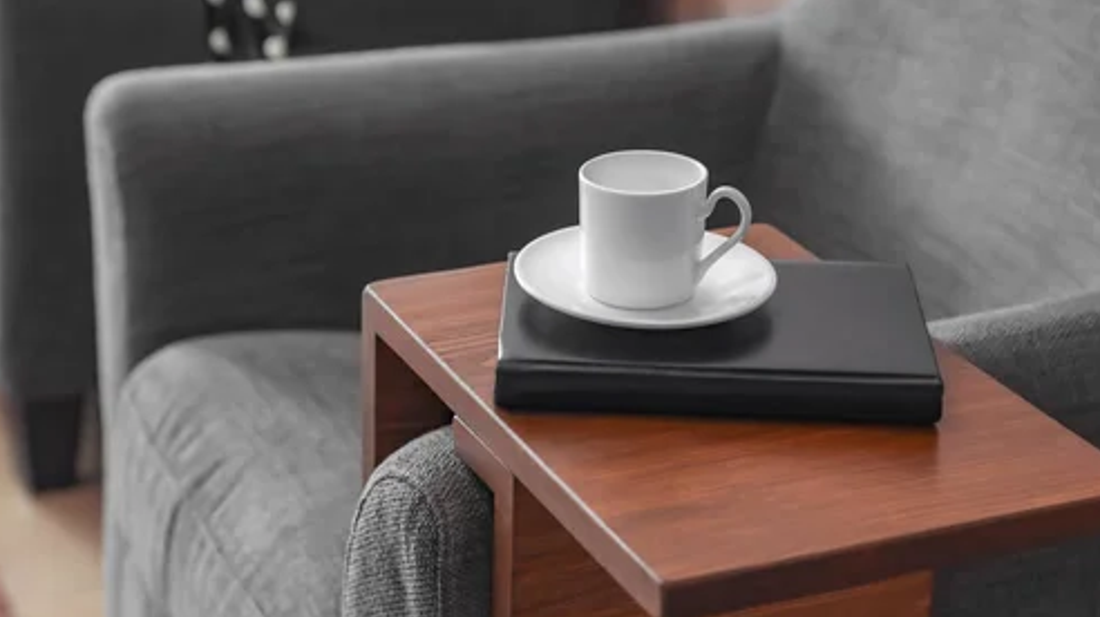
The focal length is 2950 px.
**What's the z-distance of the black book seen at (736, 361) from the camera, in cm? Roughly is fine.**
The depth of the black book seen at (736, 361) is 136 centimetres.

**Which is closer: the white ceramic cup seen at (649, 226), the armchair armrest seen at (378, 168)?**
When the white ceramic cup seen at (649, 226) and the armchair armrest seen at (378, 168) are compared by distance to the camera, the closer is the white ceramic cup.

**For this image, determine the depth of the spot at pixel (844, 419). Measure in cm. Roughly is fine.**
Seen from the camera, the spot at pixel (844, 419) lies at a depth of 136 centimetres.

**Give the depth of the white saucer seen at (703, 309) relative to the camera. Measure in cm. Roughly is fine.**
In camera coordinates, the white saucer seen at (703, 309) has a depth of 140 centimetres.

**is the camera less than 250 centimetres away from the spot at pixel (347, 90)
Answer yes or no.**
Yes.

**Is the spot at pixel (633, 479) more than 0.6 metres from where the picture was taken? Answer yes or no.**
Yes.

